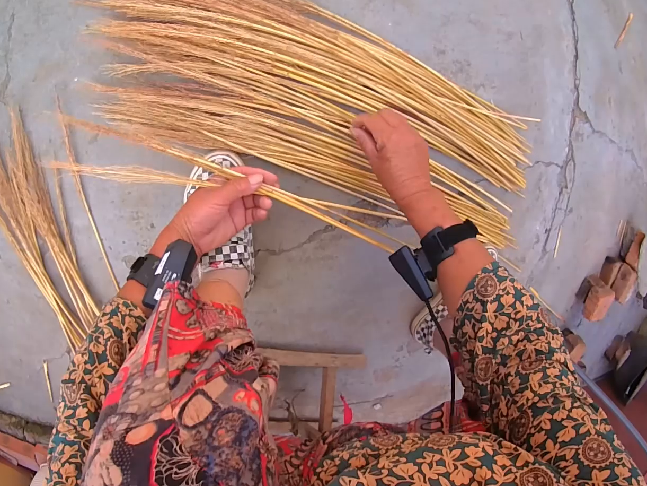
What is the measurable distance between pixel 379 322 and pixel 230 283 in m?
0.337

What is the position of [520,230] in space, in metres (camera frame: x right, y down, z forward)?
(0.428, -0.037, 0.617)

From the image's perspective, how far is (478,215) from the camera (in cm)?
55.8

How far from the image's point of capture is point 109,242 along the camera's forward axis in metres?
0.438

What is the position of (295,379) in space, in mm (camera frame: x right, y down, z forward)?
(-56, 287, 648)

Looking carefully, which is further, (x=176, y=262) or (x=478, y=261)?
(x=478, y=261)

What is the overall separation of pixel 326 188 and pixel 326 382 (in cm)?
36.0

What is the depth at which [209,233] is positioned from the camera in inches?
14.26

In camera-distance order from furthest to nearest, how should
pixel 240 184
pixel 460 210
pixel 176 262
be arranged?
1. pixel 460 210
2. pixel 240 184
3. pixel 176 262

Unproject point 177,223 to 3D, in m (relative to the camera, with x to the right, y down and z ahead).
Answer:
(-0.162, -0.025, 0.340)

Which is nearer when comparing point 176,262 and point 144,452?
point 144,452

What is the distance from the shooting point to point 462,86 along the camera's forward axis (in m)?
0.466

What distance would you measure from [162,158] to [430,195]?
360 millimetres

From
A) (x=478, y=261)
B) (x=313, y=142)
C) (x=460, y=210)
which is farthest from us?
(x=460, y=210)

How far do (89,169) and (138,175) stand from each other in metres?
0.062

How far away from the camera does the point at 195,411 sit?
15.3cm

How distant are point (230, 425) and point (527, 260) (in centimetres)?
74.1

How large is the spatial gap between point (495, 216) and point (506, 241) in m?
0.072

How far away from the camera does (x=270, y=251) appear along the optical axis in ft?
1.671

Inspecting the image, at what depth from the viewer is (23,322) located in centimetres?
43.6

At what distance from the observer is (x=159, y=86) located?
14.18 inches

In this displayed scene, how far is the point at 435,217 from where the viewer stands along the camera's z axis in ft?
1.157
